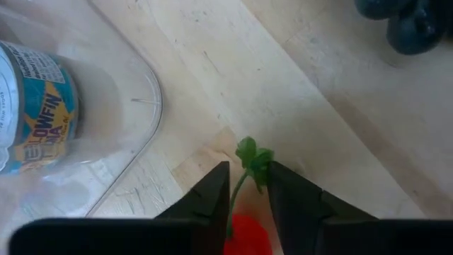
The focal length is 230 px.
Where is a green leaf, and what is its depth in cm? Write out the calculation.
Pixel: (245, 151)
Opposite edges: (241, 159), (253, 138)
Size in the image = √((253 − 241)² + (159 − 138)²) = 24 px
Real size ≈ 1.1 cm
Distance from the camera = focal length × real size / size in the image = 230 × 1.1 / 24 = 10.5 cm
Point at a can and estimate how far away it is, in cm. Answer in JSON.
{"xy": [38, 91], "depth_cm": 11.3}
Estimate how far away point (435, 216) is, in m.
0.083
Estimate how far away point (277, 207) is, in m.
0.089
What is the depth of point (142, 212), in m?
0.122
